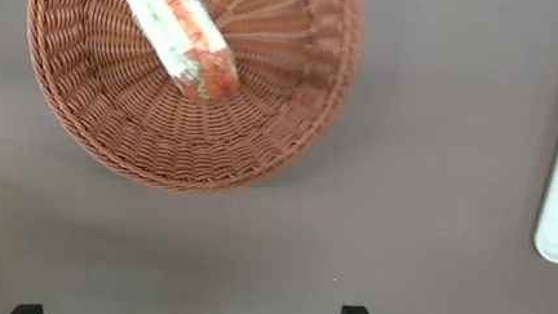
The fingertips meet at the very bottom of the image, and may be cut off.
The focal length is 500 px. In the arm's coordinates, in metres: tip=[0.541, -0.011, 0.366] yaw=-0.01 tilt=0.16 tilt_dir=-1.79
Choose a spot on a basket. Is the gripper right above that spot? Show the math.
Basket: at (115, 146)
Going straight down, the gripper lands at: (230, 93)
Offset right in the picture ≈ -0.112 m
Offset up in the picture ≈ -0.046 m
Picture right, in the arm's axes = (cos(yaw), sin(yaw)) = (cos(-0.01), sin(-0.01)) = (1.000, -0.010)
Picture up, in the arm's axes = (-sin(yaw), cos(yaw)) = (0.010, 1.000)
Move = offset right × picture right + offset up × picture up = -0.112 × (1.000, -0.010) + (-0.046) × (0.010, 1.000) = (-0.112, -0.045) m
Goal = tip + move = (0.541, -0.011) + (-0.112, -0.045) = (0.429, -0.056) m
Length of the move = √((-0.112)² + (-0.045)²) = 0.121 m
Lined up (within 0.02 m)? 0.121 ≥ 0.02, so no
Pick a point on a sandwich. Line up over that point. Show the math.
Sandwich: at (178, 31)
Going straight down, the gripper lands at: (230, 93)
Offset right in the picture ≈ -0.036 m
Offset up in the picture ≈ 0.069 m
Picture right, in the arm's axes = (cos(yaw), sin(yaw)) = (cos(-0.01), sin(-0.01)) = (1.000, -0.010)
Picture up, in the arm's axes = (-sin(yaw), cos(yaw)) = (0.010, 1.000)
Move = offset right × picture right + offset up × picture up = -0.036 × (1.000, -0.010) + 0.069 × (0.010, 1.000) = (-0.035, 0.069) m
Goal = tip + move = (0.541, -0.011) + (-0.035, 0.069) = (0.506, 0.058) m
Length of the move = √((-0.035)² + 0.069²) = 0.077 m
Lined up already (within 0.02 m)? 0.077 ≥ 0.02, so no
